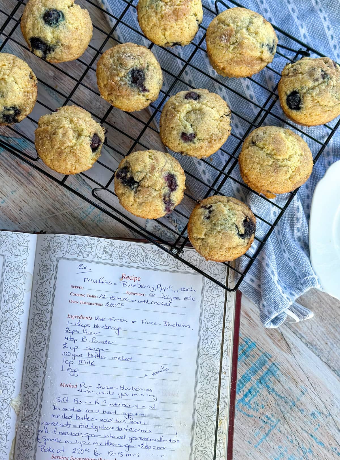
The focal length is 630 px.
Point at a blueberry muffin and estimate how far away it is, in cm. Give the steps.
Location: (274, 161)
Edges: (238, 157), (312, 164)
Span in the image = sqrt((312 - 238)^2 + (164 - 157)^2) = 74 px
Actual span: about 7.0 cm
Distance from the camera = focal length * actual span / span in the image = 630 * 7.0 / 74 = 59.6 cm
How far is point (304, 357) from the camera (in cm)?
67.2
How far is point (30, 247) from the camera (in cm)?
63.5
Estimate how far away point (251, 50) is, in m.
0.592
